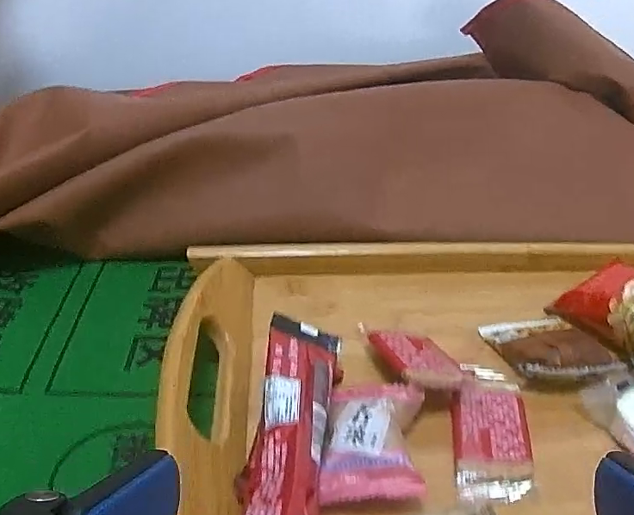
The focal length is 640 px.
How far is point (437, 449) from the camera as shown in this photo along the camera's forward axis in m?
0.280

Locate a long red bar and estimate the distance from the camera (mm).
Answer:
(284,447), 246 mm

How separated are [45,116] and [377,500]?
396mm

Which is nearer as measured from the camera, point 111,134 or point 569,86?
point 111,134

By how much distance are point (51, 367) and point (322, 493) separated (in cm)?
19.1

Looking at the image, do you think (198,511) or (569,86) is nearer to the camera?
(198,511)

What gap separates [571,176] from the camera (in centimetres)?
47.4

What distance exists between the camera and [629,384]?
29.0 cm

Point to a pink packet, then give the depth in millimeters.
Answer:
[366,443], 253 millimeters

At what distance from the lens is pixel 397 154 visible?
46.4 cm

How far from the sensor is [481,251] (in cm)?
40.8

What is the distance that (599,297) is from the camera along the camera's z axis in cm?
34.1

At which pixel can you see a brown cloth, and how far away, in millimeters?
(327, 163), 443 millimeters

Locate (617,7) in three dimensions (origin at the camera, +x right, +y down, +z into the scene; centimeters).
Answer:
(44.7, -39.3, 85.7)

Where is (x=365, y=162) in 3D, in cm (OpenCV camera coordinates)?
(3.4, -6.8, 45.2)

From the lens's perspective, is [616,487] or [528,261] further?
[528,261]

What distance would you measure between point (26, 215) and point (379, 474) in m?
0.298

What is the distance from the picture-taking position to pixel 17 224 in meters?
0.406

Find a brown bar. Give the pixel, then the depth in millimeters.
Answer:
(556,352), 309 millimeters

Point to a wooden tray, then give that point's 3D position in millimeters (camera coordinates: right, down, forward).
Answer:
[224, 309], at (-51, 28, 351)

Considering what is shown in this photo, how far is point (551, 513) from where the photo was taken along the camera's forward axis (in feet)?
0.803

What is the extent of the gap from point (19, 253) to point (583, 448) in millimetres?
410
